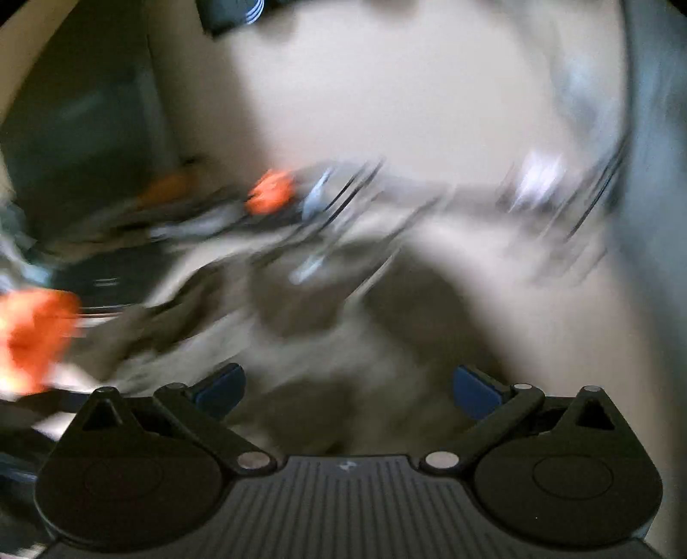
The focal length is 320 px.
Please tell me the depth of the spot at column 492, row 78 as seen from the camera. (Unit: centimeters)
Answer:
27.7 cm.
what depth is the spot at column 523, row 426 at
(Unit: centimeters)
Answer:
7.0 cm.
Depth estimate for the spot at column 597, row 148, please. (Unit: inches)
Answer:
10.3 in.
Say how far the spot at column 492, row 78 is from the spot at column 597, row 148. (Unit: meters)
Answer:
0.149 m.
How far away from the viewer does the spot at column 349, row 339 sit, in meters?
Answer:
0.252 m.
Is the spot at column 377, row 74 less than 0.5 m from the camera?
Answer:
Yes.
